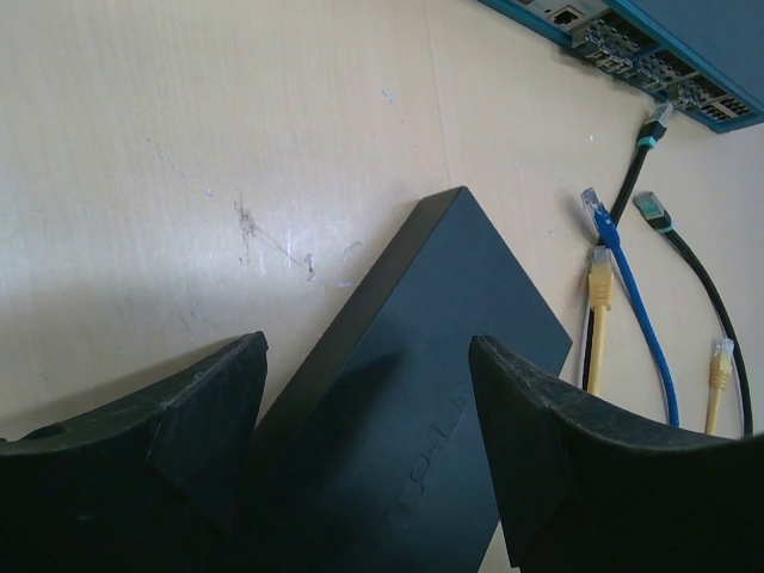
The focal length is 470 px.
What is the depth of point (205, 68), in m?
0.146
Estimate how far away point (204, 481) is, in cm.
10.6
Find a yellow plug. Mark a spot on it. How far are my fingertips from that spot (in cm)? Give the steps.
Where the fingertips would meet: pixel (367, 344), depth ≈ 14.9 cm
Yellow plug: pixel (601, 273), depth ≈ 26.9 cm
Ahead = object depth − fingertip depth = 26.9 − 14.9 = 12.0 cm
Right of the fingertips ≈ 13.0 cm
Down from the fingertips ≈ -2.7 cm
Straight-line distance = √(ahead² + right² + down²) = √(12.0² + 13.0² + (-2.7)²) = 17.9 cm
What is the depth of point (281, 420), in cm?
14.4
